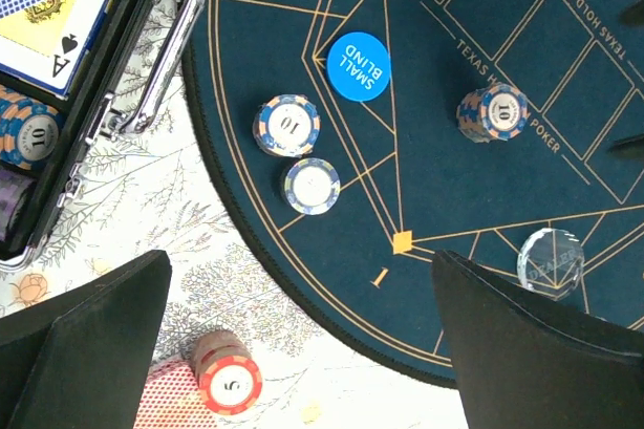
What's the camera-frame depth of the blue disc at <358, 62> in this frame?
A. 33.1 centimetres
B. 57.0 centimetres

A.

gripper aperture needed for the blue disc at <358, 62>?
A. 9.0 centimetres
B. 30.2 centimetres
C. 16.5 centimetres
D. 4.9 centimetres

D.

